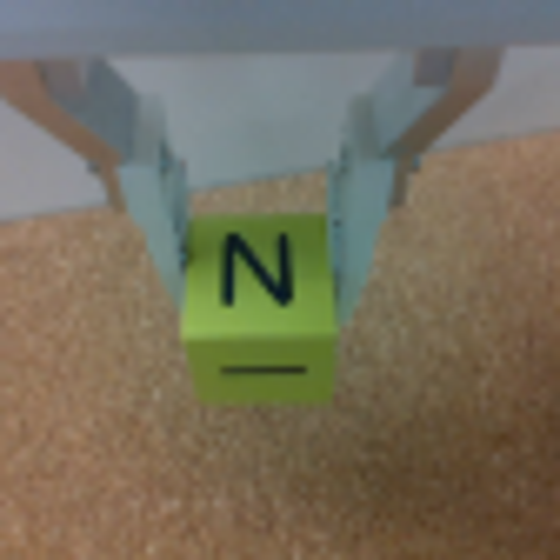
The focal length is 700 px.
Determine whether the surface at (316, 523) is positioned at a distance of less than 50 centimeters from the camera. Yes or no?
Yes
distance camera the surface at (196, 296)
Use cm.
17.2 centimeters
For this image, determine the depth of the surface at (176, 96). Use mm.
377 millimeters
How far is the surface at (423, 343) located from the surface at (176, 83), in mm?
188 millimeters
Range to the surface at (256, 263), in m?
0.172 meters
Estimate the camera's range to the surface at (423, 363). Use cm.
35.3 centimeters
